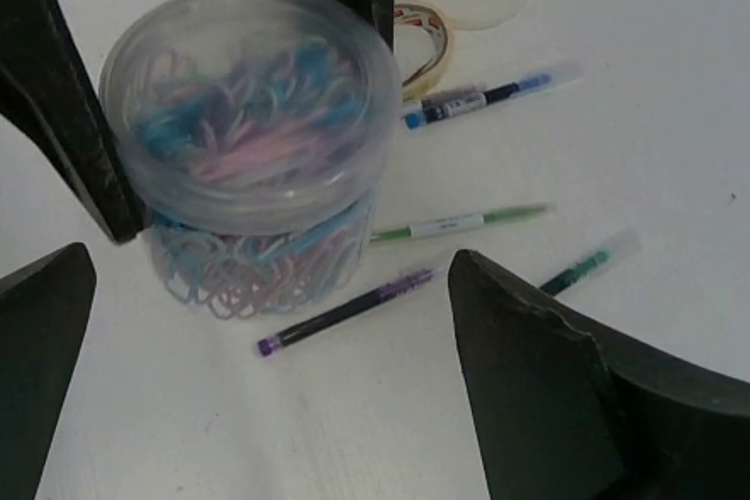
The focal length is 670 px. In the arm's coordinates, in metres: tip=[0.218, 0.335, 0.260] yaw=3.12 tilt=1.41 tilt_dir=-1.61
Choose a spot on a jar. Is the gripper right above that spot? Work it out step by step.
Jar: at (250, 95)
Going straight down, the gripper lands at: (269, 265)
Gap right in the picture ≈ -0.006 m
Gap up in the picture ≈ 0.025 m
Picture right, in the arm's axes = (cos(yaw), sin(yaw)) = (cos(3.12), sin(3.12)) = (-1.000, 0.022)
Picture up, in the arm's axes = (-sin(yaw), cos(yaw)) = (-0.022, -1.000)
Move = gap right × picture right + gap up × picture up = -0.006 × (-1.000, 0.022) + 0.025 × (-0.022, -1.000) = (0.005, -0.025) m
Target = tip + move = (0.218, 0.335) + (0.005, -0.025) = (0.223, 0.310) m
Length of the move = √(0.005² + (-0.025)²) = 0.025 m
Lined up (within 0.02 m)? 0.025 ≥ 0.02, so no
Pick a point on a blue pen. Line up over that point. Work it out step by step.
Blue pen: at (547, 78)
Going straight down, the gripper lands at: (269, 265)
Gap right in the picture ≈ 0.205 m
Gap up in the picture ≈ 0.251 m
Picture right, in the arm's axes = (cos(yaw), sin(yaw)) = (cos(3.12), sin(3.12)) = (-1.000, 0.022)
Picture up, in the arm's axes = (-sin(yaw), cos(yaw)) = (-0.022, -1.000)
Move = gap right × picture right + gap up × picture up = 0.205 × (-1.000, 0.022) + 0.251 × (-0.022, -1.000) = (-0.211, -0.246) m
Target = tip + move = (0.218, 0.335) + (-0.211, -0.246) = (0.007, 0.089) m
Length of the move = √((-0.211)² + (-0.246)²) = 0.324 m
Lined up before the move (within 0.02 m)? 0.324 ≥ 0.02, so no
